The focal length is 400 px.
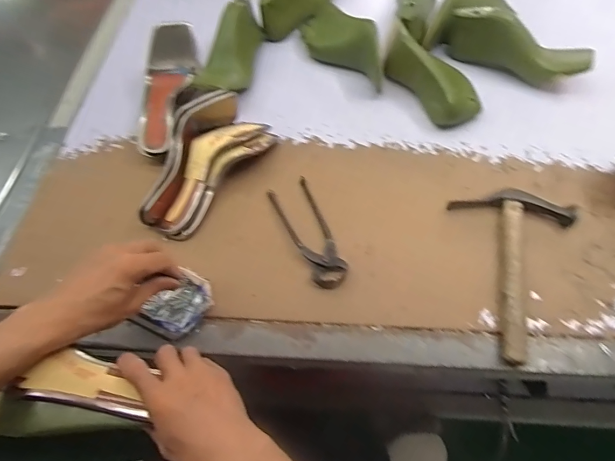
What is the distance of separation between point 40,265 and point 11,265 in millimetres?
32

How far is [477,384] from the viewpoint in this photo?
0.774m

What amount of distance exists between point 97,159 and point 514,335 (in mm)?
607

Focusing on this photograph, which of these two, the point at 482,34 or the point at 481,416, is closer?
the point at 482,34

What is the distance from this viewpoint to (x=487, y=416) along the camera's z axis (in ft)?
2.520

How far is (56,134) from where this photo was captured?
25.60 inches

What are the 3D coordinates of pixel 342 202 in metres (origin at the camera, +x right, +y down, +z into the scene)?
(0.048, -0.039, 0.554)

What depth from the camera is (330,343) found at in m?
0.456

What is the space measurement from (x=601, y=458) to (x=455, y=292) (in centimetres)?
106.2

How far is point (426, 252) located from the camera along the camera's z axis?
51.7 centimetres

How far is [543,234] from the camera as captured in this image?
0.520m

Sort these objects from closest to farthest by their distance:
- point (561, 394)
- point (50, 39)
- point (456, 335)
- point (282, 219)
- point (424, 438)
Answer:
point (456, 335)
point (282, 219)
point (424, 438)
point (561, 394)
point (50, 39)

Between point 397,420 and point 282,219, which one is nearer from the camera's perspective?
point 282,219

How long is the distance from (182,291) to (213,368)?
130 mm

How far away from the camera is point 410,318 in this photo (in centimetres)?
47.4

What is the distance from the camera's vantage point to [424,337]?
451mm

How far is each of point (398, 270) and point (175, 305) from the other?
0.278 meters

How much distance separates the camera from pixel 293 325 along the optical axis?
18.34 inches

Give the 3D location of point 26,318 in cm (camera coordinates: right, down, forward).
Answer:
(-23.9, 7.5, 34.1)

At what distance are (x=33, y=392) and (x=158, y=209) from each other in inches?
10.04

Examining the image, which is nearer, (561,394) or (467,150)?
(467,150)

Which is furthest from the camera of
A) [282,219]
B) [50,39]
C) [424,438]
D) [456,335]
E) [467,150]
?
[50,39]

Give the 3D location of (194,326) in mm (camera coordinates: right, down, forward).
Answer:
(-130, 110, 460)
